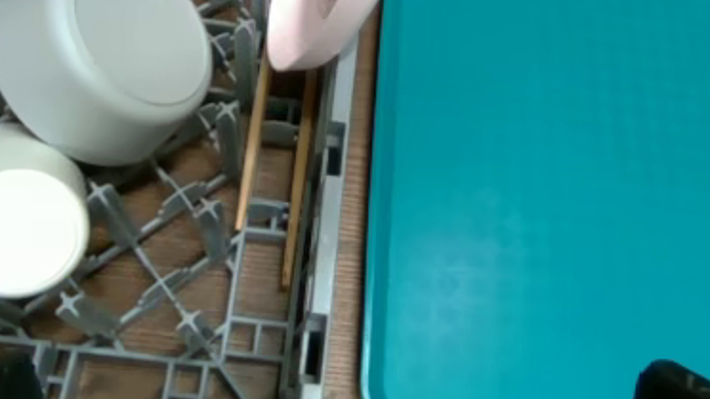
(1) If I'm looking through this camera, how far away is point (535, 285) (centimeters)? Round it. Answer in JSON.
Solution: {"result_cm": 40}
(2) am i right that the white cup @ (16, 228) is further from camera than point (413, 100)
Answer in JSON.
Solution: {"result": false}
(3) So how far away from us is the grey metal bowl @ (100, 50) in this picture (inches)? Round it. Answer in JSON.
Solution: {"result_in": 11}
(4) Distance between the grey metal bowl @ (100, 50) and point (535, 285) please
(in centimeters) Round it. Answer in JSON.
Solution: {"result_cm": 29}
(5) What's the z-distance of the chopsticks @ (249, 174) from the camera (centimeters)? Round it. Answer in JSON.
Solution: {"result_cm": 38}
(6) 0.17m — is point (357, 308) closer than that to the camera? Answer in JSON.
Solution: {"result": false}
